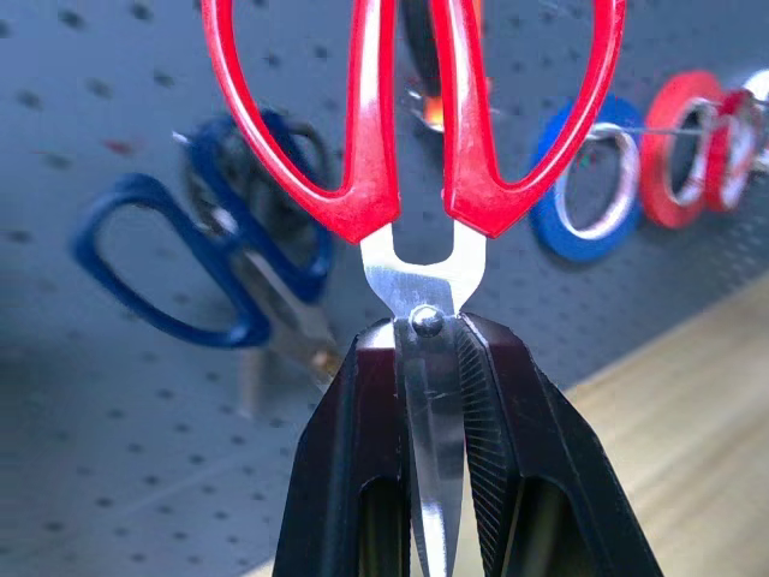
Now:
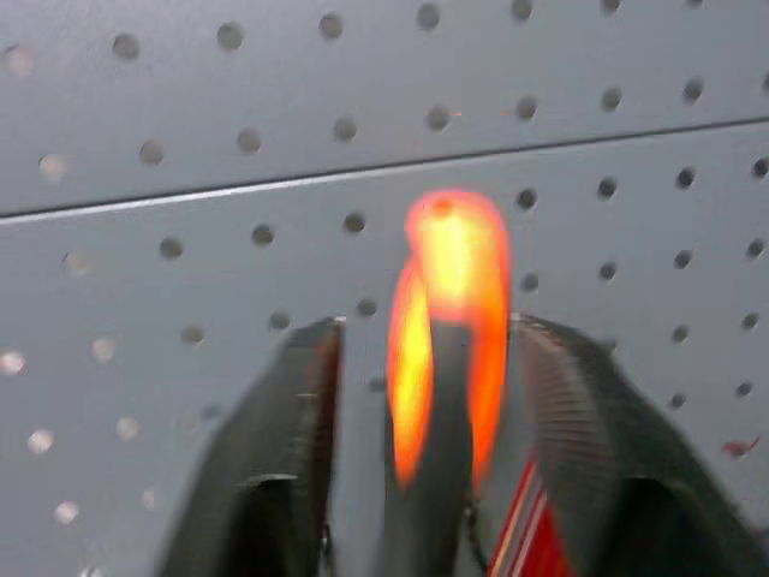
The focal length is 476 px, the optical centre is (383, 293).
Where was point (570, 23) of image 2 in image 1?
out of view
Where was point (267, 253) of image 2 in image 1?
out of view
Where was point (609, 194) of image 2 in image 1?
out of view
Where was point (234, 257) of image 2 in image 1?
out of view
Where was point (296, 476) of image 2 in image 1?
on the gripper
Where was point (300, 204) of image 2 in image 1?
out of view
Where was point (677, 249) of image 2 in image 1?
out of view
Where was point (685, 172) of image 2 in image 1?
out of view
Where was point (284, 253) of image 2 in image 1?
out of view
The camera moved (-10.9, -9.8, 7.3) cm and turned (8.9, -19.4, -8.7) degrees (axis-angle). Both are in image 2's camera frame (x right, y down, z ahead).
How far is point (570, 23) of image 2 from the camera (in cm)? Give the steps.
In image 1: out of view, so can't triangulate
Depth by eye ≈ 13.0 cm
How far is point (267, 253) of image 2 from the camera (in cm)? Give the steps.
In image 1: out of view, so can't triangulate
Depth by eye ≈ 13.2 cm
